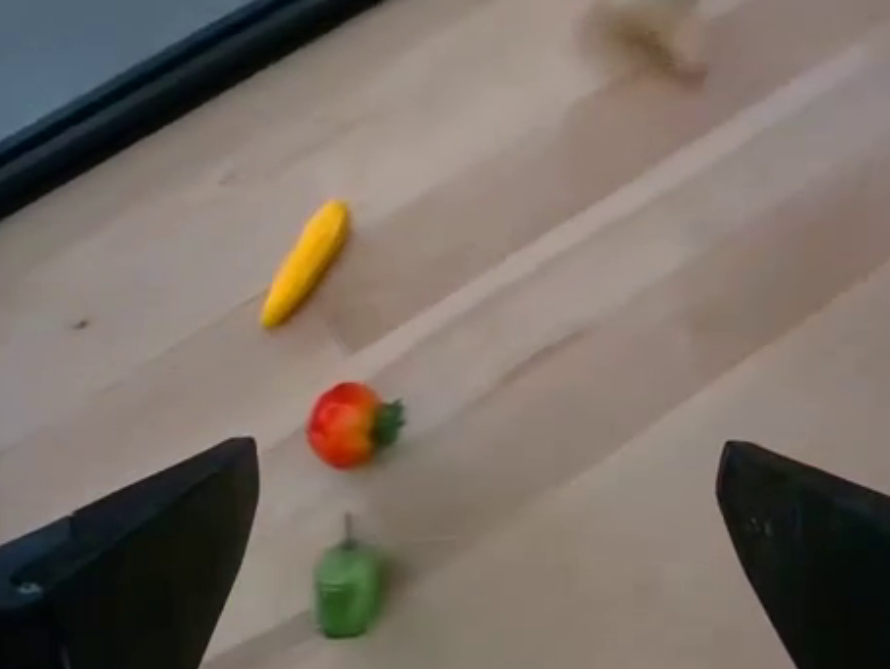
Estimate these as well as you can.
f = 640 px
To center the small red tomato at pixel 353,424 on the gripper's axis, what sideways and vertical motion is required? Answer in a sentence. Move the gripper 4.1 cm left and 4.9 cm down.
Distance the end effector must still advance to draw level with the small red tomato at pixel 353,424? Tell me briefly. 11.9 cm in the pointing direction.
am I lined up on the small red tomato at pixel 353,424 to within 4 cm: No
